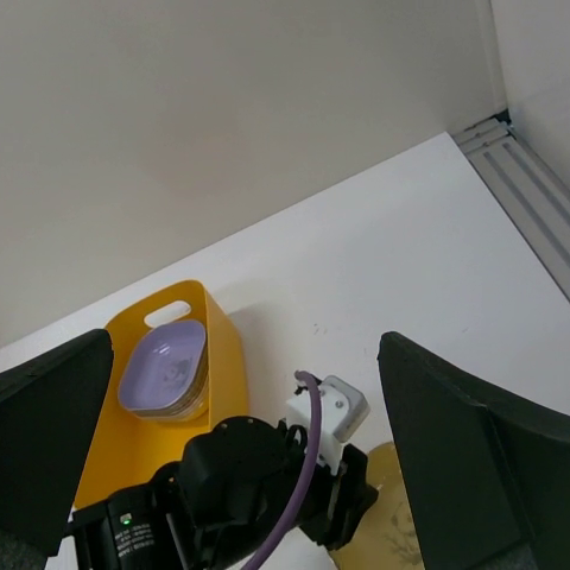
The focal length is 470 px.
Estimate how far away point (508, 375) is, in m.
0.500
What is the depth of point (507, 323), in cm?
53.6
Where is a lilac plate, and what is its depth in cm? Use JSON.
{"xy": [164, 361], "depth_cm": 71.9}
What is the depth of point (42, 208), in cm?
82.5
